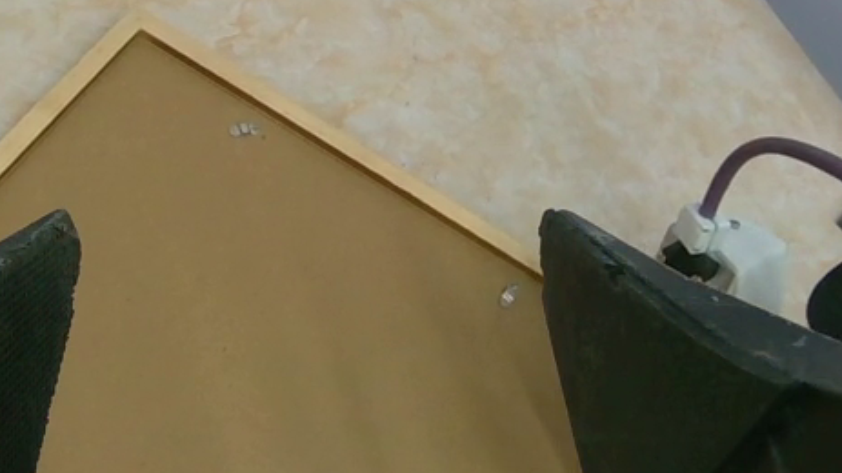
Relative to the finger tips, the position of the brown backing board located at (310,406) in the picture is lower.
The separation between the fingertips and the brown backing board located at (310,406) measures 0.32 m.
